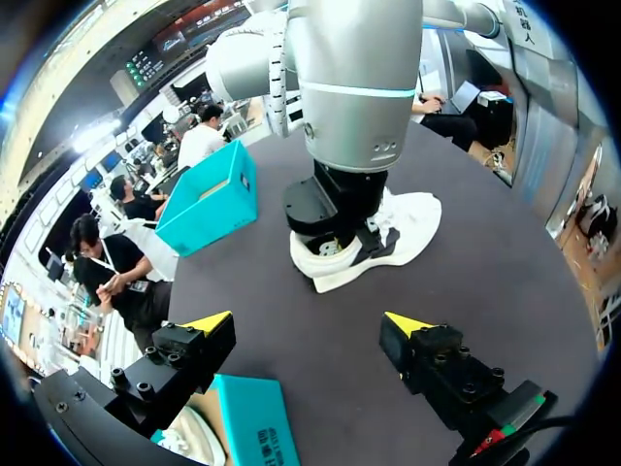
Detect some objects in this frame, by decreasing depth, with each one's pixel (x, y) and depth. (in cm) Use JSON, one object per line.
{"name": "teal box", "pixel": [216, 197], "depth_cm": 47.1}
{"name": "white shoe", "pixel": [407, 223], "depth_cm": 30.6}

